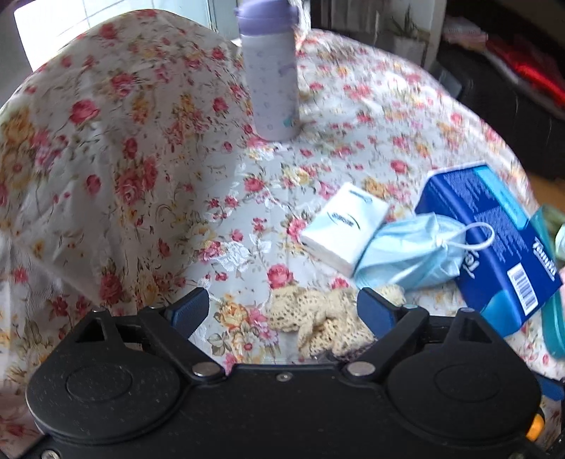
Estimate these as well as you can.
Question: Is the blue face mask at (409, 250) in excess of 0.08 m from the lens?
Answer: Yes

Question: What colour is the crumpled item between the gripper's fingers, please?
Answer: The crumpled item is beige.

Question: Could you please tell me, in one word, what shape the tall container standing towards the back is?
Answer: Cylindrical

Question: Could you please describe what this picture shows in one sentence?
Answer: Black gripper fingers reach over a flower-patterned cloth holding a crumpled beige item, a small white box, a light-blue face mask, a blue box and a tall bottle with a purple lid.

